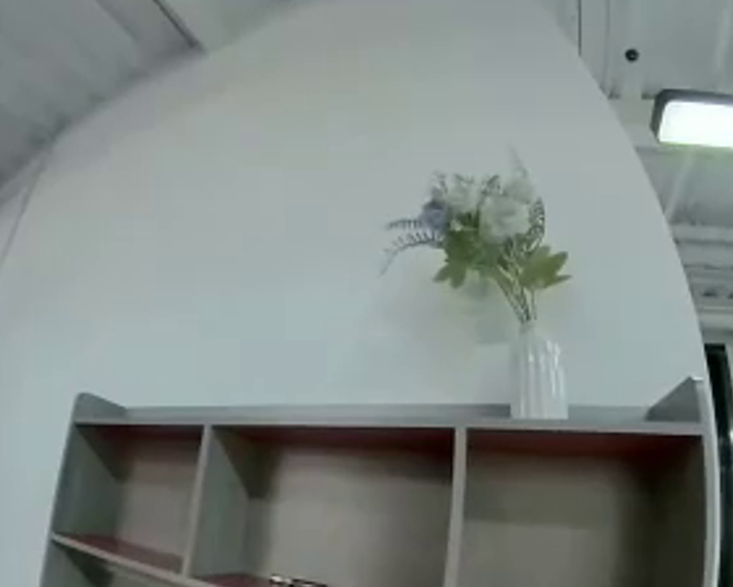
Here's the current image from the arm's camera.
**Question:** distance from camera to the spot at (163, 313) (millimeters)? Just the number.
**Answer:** 753

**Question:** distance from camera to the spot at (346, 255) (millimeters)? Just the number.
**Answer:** 715

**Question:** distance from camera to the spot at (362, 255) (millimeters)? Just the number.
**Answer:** 708

